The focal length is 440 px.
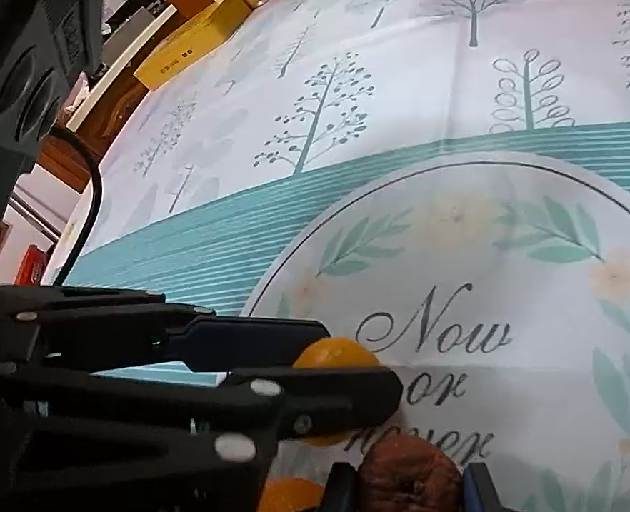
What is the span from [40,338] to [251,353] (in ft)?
0.230

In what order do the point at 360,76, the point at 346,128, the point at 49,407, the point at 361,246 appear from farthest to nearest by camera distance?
the point at 360,76
the point at 346,128
the point at 361,246
the point at 49,407

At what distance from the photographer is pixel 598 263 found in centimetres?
12.3

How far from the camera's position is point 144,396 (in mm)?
75

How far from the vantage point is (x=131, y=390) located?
0.249 feet

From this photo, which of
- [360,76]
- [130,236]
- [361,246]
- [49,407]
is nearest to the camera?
[49,407]

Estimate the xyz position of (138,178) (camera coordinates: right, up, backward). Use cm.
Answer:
(-18.5, 8.7, -42.6)

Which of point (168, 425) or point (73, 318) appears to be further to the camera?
point (73, 318)

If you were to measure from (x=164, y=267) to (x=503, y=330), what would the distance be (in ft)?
0.738

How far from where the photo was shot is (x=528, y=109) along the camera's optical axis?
17.9 cm

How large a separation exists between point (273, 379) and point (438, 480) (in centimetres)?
4.9

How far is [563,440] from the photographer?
0.101 metres

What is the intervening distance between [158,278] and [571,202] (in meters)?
0.246

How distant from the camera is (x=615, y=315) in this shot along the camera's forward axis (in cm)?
11.1

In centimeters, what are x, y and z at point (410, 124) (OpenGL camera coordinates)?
(4.6, 6.9, -21.6)

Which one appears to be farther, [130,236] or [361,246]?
[130,236]

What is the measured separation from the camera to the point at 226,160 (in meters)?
0.313

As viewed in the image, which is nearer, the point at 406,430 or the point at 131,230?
the point at 406,430

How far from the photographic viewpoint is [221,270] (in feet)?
0.790

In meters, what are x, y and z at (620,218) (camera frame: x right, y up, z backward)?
(0.104, 0.019, -0.126)

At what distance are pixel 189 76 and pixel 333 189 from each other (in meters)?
0.433

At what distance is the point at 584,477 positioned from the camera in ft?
0.301

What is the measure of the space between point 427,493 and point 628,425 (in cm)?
6.2
